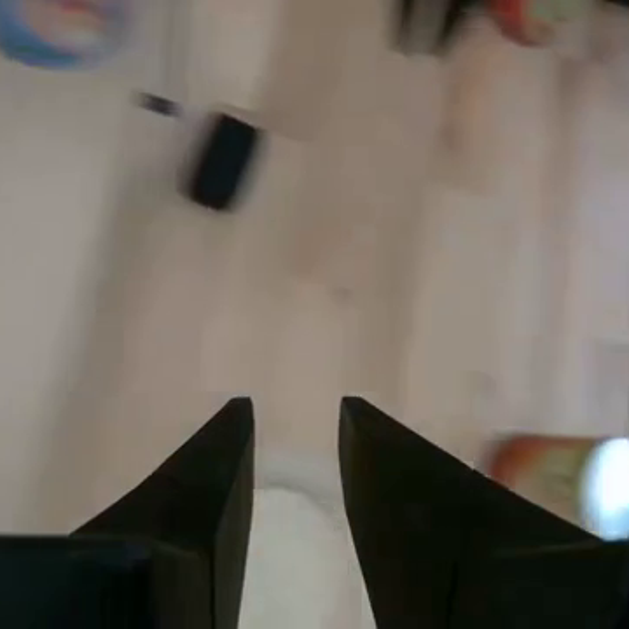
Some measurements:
Input: Please report the left/right offset of the can at pixel (617, 483) from the gripper.
(A) left by 193 mm
(B) right by 193 mm
Output: (B) right by 193 mm
Input: If the hand keeps moving straight where it points, how far until the fingertips are level with the can at pixel (617, 483)?
(A) 159 mm
(B) 259 mm
Output: (A) 159 mm
